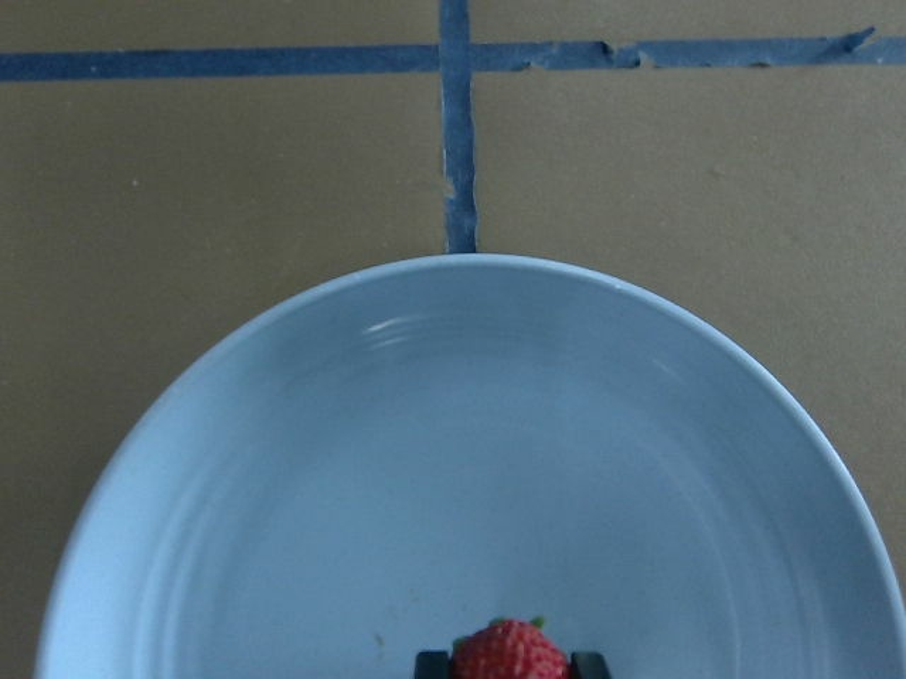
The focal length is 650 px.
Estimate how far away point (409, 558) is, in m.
0.178
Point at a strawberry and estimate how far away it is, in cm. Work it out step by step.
Pixel: (511, 650)
Endpoints: (455, 648), (557, 648)
Span in pixels = 557 - 455 = 102 px
Physical span ≈ 2.2 cm
Distance from the camera = focal length × physical span / span in pixels = 650 × 2.2 / 102 = 14.0 cm
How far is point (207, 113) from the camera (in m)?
0.204
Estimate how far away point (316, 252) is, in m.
0.197
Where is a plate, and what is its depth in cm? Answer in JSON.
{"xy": [439, 446], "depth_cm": 18.3}
